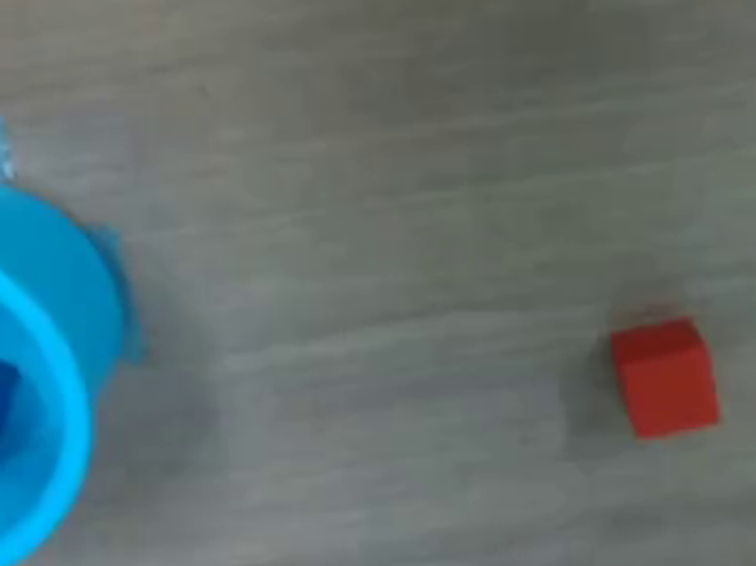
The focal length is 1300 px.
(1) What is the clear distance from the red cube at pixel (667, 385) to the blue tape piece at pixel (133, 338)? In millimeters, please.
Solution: 139
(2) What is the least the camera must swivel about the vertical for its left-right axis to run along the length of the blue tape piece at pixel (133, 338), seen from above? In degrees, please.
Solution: 79
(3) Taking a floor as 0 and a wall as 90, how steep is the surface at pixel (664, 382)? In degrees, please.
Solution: 2
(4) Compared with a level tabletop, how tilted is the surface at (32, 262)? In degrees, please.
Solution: 81
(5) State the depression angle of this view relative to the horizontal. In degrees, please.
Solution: 70
